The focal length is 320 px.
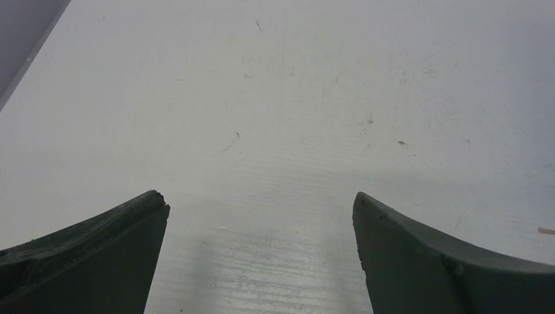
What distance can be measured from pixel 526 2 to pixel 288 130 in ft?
0.838

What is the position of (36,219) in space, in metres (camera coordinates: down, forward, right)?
(0.041, 0.199, -0.158)

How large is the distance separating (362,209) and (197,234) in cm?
10.6

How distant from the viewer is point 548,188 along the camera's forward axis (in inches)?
8.00

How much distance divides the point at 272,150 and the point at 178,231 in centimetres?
8.2

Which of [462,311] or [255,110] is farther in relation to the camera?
[255,110]

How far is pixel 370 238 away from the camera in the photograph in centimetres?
12.5

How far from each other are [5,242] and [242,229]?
5.97 inches

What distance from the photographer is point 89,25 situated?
29.1 cm

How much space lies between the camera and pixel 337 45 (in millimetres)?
270

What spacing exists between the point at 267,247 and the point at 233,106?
0.360ft

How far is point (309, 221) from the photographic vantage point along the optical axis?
196 mm

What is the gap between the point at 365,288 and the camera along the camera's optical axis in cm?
17.6

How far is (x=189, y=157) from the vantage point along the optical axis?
0.721 feet

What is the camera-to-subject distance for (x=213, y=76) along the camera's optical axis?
25.6cm

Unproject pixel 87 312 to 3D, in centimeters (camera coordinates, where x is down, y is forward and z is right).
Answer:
(4.2, 8.1, -5.1)

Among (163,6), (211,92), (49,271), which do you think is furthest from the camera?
(163,6)

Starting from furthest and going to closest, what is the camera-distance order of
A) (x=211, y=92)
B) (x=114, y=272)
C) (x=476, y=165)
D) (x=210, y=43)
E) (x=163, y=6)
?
1. (x=163, y=6)
2. (x=210, y=43)
3. (x=211, y=92)
4. (x=476, y=165)
5. (x=114, y=272)

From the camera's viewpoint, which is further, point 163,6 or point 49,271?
point 163,6

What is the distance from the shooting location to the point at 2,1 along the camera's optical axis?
0.285 meters

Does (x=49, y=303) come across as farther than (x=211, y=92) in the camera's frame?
No

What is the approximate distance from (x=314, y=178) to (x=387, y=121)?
7.2 cm

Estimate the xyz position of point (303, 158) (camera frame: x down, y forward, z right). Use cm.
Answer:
(0.1, 21.8, 1.8)
